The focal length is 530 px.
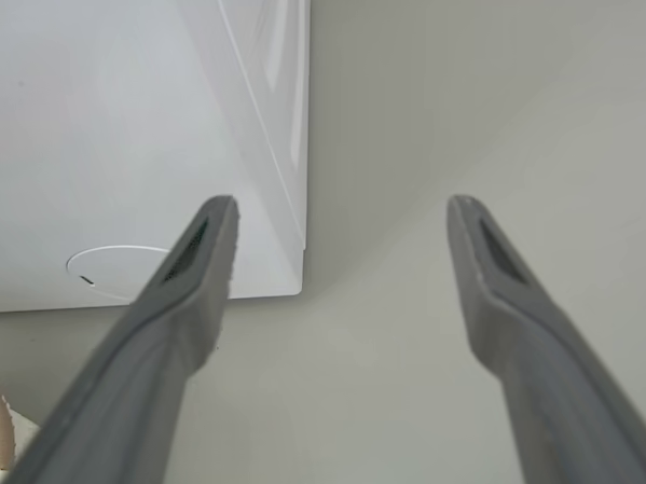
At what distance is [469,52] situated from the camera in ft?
2.006

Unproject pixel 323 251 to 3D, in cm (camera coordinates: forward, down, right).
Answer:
(51.5, 0.8, 0.0)

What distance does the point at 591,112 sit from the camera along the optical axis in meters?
0.542

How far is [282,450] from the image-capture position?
436 mm

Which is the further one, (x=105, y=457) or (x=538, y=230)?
(x=538, y=230)

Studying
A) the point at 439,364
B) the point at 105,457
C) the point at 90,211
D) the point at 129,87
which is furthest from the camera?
the point at 439,364

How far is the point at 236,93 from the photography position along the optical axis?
0.947ft

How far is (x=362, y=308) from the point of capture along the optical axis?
1.580 feet

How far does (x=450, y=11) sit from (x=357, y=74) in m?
0.157

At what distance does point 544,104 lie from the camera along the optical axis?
0.557m

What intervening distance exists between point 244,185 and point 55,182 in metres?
0.109

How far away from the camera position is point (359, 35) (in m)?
0.656

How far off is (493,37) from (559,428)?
0.638 metres

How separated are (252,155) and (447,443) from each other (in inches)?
10.51

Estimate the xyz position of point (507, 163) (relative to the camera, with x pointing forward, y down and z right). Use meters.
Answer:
(0.530, -0.081, 0.187)

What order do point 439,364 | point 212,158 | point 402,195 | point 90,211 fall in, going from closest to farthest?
point 212,158 → point 90,211 → point 439,364 → point 402,195

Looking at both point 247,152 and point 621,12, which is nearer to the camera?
point 247,152

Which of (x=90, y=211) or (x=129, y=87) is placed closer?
(x=129, y=87)

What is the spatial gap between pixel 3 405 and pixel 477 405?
32.7 centimetres

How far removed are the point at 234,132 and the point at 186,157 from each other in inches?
1.24

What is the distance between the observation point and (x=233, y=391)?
0.465 meters

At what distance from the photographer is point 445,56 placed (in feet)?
2.016

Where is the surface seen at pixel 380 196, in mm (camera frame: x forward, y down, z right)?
(536, -47, 58)
